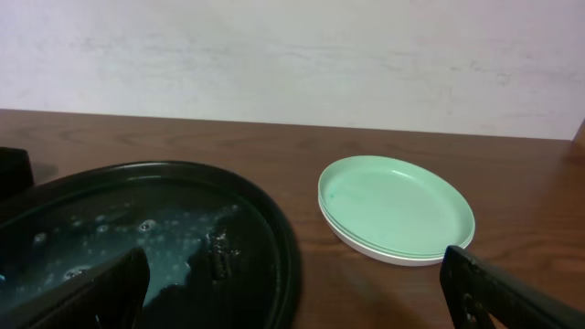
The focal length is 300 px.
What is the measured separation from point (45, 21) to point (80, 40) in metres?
0.06

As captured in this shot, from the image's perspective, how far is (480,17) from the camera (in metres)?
0.50

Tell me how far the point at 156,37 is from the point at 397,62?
1.449 feet

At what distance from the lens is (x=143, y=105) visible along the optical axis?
24.05 inches

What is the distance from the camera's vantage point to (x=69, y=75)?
0.59 meters

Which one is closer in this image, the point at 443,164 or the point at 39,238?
the point at 39,238

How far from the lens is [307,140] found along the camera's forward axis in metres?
0.56

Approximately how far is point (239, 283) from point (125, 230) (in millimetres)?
153

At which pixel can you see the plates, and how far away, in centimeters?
(394, 206), 38.2 centimeters

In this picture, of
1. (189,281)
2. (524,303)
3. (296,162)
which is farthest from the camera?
(296,162)

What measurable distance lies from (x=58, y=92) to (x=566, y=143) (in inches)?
40.76

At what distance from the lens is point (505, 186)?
442 mm

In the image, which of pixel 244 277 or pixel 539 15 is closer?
pixel 244 277

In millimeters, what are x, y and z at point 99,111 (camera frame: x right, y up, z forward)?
(-404, 109, 624)

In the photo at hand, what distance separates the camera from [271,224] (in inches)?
13.53

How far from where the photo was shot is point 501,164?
50.0 centimetres

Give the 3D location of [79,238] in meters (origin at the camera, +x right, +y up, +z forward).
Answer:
(-0.230, -0.082, 0.320)

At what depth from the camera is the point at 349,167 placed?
424mm
